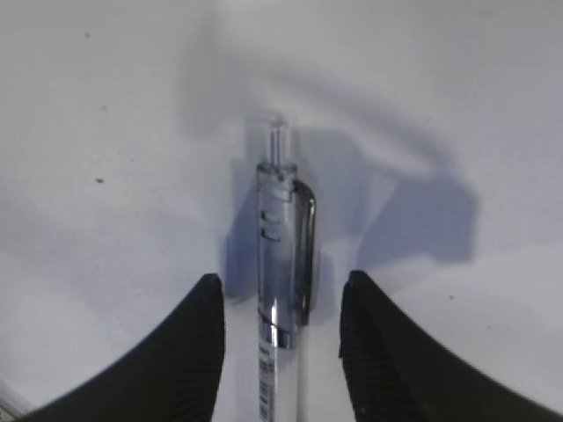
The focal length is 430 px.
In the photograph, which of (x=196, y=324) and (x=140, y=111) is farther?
(x=140, y=111)

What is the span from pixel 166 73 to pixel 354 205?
6.2cm

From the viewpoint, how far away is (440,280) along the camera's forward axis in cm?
12.4

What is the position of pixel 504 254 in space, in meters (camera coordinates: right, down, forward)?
(0.062, 0.017, 0.121)

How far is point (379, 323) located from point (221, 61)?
0.074m

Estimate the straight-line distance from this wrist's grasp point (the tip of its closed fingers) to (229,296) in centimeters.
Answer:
1.9

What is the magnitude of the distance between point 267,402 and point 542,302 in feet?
0.277

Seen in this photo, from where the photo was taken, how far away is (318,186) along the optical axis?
11.9 cm

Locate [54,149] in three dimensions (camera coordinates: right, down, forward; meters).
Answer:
(-0.063, -0.013, 0.121)

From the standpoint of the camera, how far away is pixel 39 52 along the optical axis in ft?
0.374

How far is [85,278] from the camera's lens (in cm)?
13.2

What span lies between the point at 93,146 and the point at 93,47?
0.085 ft

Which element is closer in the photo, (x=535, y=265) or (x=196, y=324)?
(x=196, y=324)

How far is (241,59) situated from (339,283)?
6.9 centimetres

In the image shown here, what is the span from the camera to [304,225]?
0.383 ft

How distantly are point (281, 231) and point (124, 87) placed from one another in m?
0.057

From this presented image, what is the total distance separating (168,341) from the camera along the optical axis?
8.2 centimetres

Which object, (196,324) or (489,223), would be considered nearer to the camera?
(196,324)

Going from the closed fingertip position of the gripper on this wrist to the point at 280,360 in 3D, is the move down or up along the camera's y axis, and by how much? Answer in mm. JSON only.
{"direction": "down", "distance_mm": 22}

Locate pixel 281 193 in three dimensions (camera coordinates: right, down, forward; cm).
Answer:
(0.0, 0.0, 11.2)

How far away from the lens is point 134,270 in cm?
13.0

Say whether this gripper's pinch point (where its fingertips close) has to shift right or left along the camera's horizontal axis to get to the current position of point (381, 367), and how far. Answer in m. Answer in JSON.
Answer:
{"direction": "right", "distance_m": 0.020}

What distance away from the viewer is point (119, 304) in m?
0.133

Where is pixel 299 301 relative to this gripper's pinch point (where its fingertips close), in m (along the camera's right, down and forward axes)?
(0.006, 0.005, 0.001)

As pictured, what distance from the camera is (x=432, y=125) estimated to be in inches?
4.43
